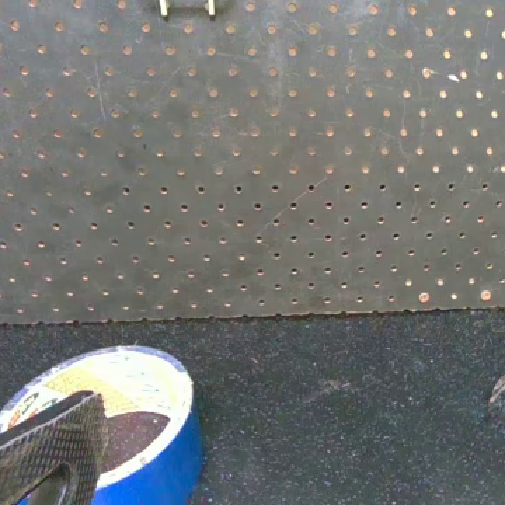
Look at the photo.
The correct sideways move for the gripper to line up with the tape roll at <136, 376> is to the left.
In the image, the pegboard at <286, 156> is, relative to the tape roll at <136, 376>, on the right.
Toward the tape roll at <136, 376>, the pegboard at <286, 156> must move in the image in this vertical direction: down.
